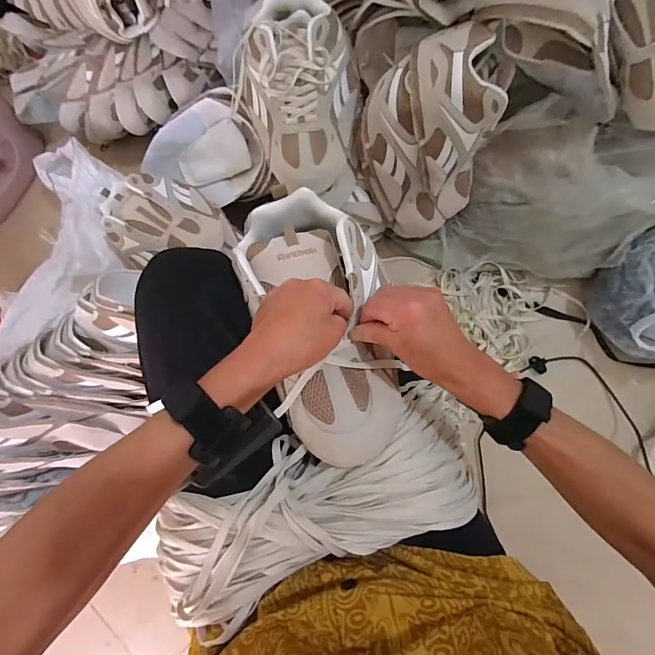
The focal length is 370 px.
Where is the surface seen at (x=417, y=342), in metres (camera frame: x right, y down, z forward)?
(0.072, 0.012, 0.297)

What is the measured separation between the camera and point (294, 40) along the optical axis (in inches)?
19.55

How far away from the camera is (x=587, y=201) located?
519 mm

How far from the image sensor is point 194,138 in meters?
0.692

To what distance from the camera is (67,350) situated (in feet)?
1.721

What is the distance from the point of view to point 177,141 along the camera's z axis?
0.686m

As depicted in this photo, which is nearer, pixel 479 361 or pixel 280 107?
pixel 479 361

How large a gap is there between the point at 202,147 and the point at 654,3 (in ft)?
2.205

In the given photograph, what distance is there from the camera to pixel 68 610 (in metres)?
0.164

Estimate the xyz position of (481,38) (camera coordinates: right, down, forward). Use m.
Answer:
(0.179, -0.338, 0.432)

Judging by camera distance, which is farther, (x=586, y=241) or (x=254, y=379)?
(x=586, y=241)

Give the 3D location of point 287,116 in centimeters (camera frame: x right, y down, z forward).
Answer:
(-5.6, -30.0, 52.5)

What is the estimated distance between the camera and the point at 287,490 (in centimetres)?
32.2

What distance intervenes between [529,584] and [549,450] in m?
0.126

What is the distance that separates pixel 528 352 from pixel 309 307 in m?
0.565

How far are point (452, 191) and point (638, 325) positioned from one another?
356mm

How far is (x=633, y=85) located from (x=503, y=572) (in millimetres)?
582

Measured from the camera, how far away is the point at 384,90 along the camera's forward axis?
19.84 inches

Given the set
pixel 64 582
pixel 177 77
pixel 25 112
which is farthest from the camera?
pixel 25 112

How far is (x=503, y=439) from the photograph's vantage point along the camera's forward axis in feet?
0.985

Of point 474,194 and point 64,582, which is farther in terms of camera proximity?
point 474,194

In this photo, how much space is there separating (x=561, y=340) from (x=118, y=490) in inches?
28.77

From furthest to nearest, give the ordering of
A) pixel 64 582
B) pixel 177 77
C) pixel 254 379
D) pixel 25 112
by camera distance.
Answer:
pixel 25 112 > pixel 177 77 > pixel 254 379 > pixel 64 582
